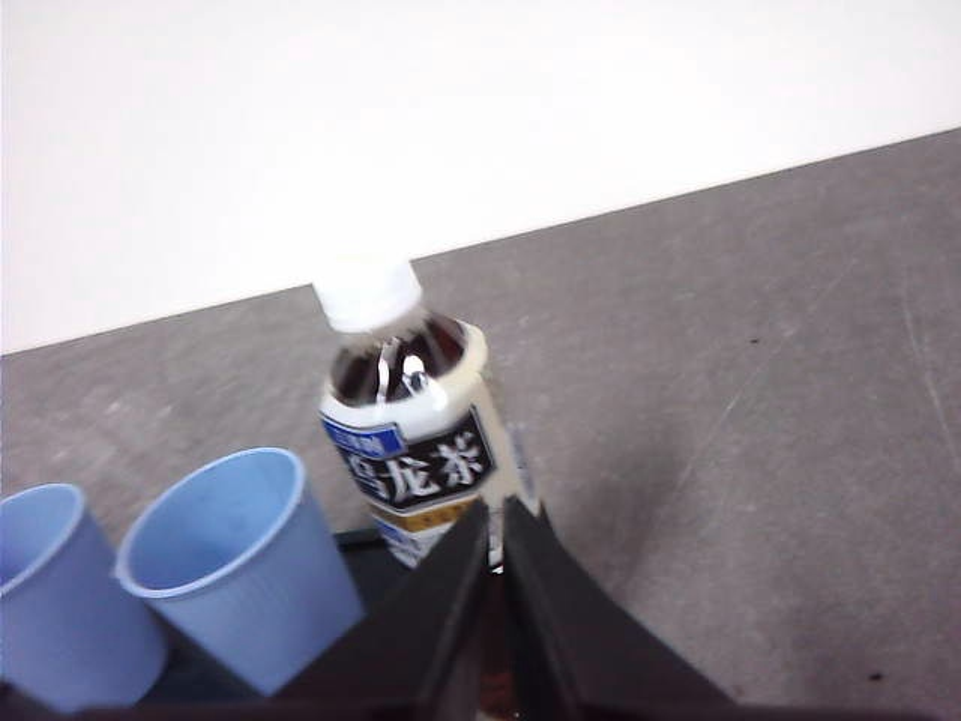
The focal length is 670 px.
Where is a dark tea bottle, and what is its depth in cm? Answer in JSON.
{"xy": [413, 436], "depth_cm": 20.9}
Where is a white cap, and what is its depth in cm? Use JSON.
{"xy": [367, 290], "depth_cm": 20.5}
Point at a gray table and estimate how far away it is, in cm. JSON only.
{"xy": [751, 391], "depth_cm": 41.2}
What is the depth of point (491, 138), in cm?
66.7
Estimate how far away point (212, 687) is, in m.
0.345
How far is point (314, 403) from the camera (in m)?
0.555
